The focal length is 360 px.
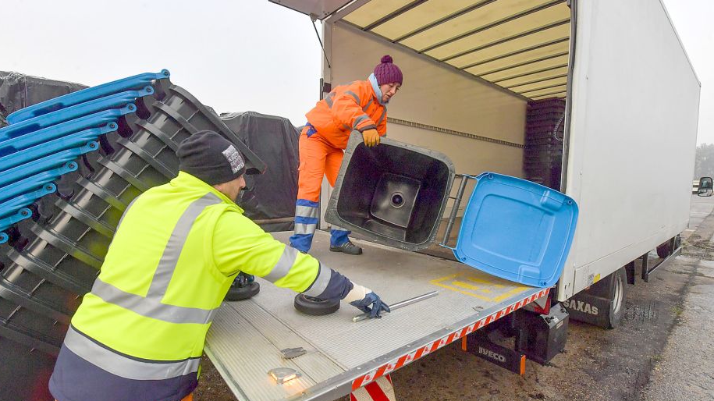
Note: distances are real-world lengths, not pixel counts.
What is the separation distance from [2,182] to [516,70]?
674cm

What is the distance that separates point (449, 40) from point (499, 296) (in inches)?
157

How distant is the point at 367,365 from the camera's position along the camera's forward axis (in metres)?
1.32

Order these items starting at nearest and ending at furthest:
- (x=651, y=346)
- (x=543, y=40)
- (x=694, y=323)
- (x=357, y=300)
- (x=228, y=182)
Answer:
(x=228, y=182)
(x=357, y=300)
(x=651, y=346)
(x=694, y=323)
(x=543, y=40)

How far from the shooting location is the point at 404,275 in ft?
8.62

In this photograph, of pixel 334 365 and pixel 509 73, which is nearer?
pixel 334 365

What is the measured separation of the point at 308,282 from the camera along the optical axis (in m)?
1.38

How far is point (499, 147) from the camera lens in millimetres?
7702

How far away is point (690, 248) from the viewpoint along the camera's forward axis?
9.44 metres

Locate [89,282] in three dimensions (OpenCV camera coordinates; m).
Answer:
(-1.27, 0.39, 1.69)

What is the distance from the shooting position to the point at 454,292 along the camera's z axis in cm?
224

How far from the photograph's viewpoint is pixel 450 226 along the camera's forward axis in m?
2.49

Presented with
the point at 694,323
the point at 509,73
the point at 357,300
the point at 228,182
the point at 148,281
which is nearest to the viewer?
the point at 148,281

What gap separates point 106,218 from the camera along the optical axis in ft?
5.60

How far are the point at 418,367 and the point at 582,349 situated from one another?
1573mm

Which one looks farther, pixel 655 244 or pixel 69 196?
pixel 655 244

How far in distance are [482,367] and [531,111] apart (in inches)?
272

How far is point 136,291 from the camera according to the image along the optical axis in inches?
47.1

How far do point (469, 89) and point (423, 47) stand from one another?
170 cm

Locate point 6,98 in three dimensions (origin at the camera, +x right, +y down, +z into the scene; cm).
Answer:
(-370, -107, 374)

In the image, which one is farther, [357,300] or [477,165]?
[477,165]

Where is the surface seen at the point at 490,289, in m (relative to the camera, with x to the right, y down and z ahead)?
(0.85, 0.56, 2.32)

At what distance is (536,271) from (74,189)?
2.59 m
